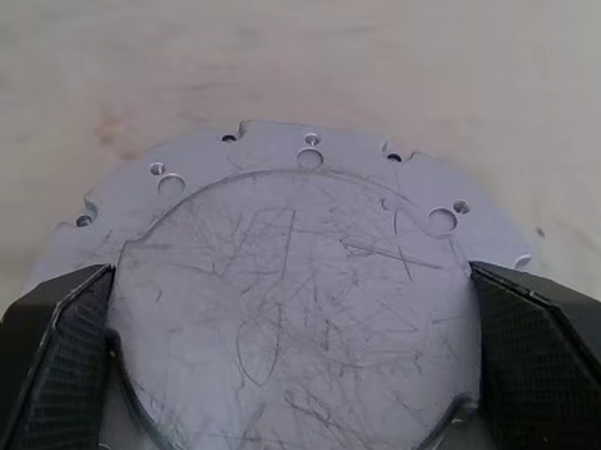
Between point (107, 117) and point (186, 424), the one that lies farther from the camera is point (107, 117).
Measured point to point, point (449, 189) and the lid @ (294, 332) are 1.8 inches apart.
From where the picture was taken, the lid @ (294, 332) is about 3.7 inches away.
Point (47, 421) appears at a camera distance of 2.6 inches.
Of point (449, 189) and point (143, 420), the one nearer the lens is point (143, 420).
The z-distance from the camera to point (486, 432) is 3.7 inches.
